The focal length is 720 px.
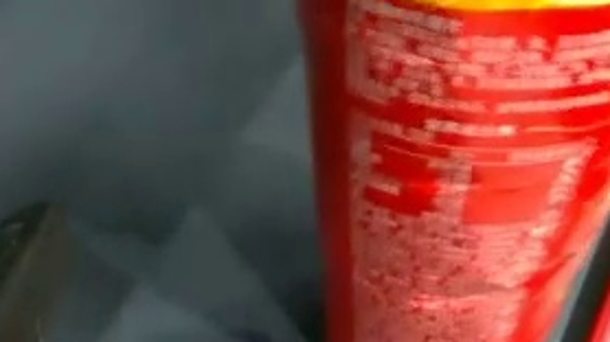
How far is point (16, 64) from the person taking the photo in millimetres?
335

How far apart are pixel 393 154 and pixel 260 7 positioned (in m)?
0.24

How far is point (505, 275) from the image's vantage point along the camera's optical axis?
143 mm

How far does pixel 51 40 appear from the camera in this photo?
0.34 metres

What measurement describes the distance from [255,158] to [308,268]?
0.06m

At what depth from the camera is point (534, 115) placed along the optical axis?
108 mm

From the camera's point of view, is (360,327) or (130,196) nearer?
(360,327)

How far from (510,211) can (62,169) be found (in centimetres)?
21.8

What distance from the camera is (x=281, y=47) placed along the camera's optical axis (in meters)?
0.33

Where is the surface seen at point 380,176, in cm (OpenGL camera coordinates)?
(1.3, -0.2, -12.8)

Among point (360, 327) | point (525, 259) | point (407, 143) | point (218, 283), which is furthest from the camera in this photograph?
point (218, 283)

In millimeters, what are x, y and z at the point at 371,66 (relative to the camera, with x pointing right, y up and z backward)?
(10, 15, -110)

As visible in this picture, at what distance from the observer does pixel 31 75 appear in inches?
13.01

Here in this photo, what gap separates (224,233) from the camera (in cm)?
27.0

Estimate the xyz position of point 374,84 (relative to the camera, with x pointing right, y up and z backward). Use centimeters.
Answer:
(1.1, 1.3, -11.2)

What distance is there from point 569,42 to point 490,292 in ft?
0.21

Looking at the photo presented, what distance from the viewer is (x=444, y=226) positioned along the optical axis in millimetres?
131

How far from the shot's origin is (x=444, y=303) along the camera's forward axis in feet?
0.50

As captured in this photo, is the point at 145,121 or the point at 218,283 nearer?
the point at 218,283

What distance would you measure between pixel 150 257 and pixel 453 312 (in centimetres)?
14.5

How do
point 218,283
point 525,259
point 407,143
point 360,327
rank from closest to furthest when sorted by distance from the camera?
point 407,143
point 525,259
point 360,327
point 218,283

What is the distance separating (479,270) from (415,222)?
19 millimetres
